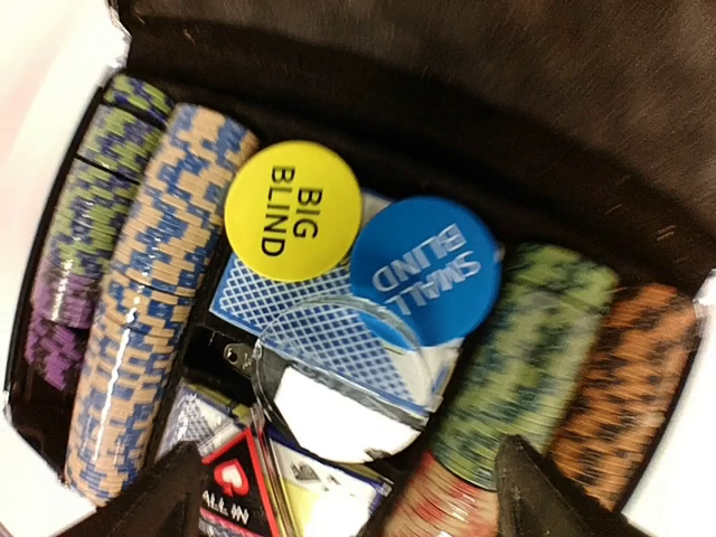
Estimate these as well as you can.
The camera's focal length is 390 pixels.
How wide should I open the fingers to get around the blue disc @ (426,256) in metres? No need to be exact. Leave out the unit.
0.05
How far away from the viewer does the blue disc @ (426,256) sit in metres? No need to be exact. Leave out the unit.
0.12
